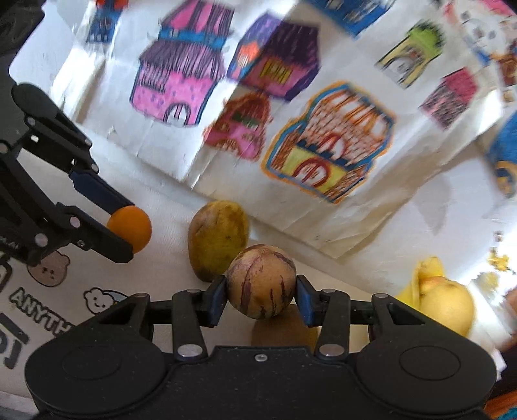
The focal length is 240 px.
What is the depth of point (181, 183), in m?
0.221
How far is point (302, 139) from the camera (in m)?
0.180
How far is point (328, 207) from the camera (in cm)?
21.9
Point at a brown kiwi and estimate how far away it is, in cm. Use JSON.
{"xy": [279, 331], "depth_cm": 15.7}
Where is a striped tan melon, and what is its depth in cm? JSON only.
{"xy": [260, 281], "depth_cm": 12.3}
